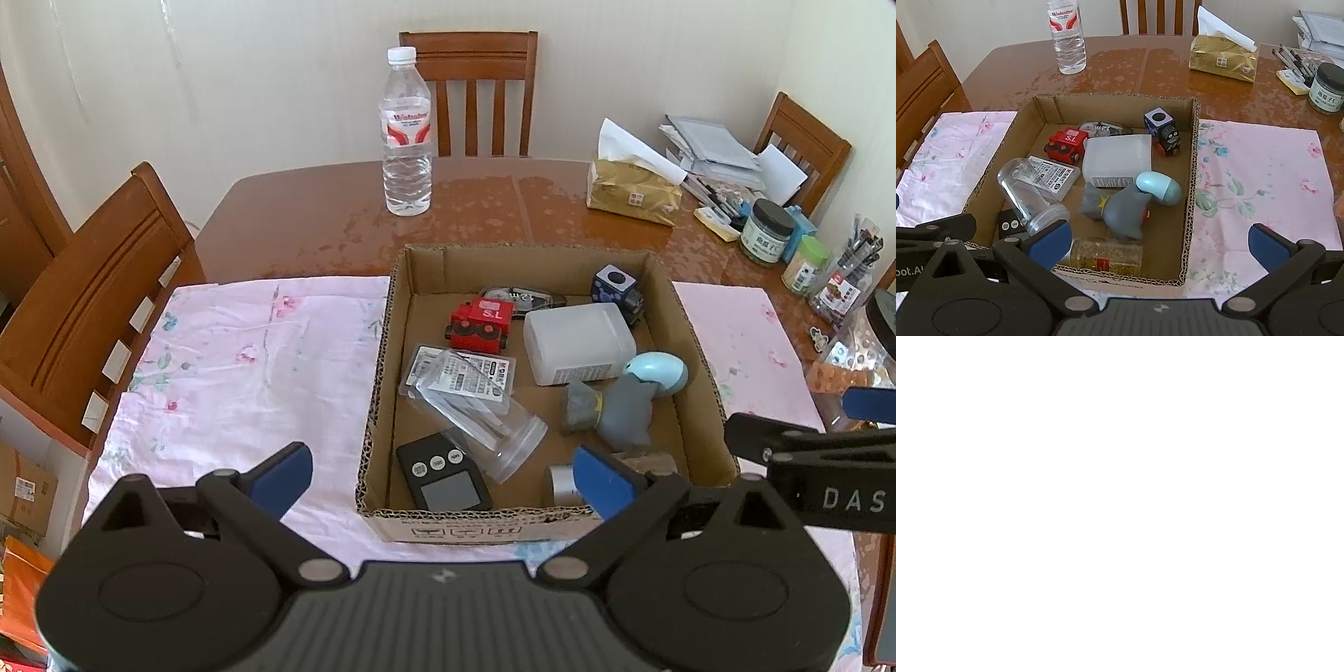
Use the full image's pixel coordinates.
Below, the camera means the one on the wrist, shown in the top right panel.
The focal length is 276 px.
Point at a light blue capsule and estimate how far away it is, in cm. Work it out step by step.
Position in the image: (1159, 188)
Endpoints: (1140, 173), (1179, 200)
Size in the image = √((1179 - 1140)² + (200 - 173)²) = 47 px
Actual size ≈ 4.9 cm
Distance from the camera = focal length × actual size / size in the image = 276 × 4.9 / 47 = 28.8 cm
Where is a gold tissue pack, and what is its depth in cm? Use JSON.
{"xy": [1224, 62], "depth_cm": 49.0}
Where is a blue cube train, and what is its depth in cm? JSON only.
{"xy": [1163, 129], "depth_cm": 34.7}
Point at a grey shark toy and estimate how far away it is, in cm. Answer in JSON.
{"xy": [1122, 210], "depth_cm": 27.9}
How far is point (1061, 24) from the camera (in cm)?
44.5
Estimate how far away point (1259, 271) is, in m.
0.28
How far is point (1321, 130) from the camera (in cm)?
42.6
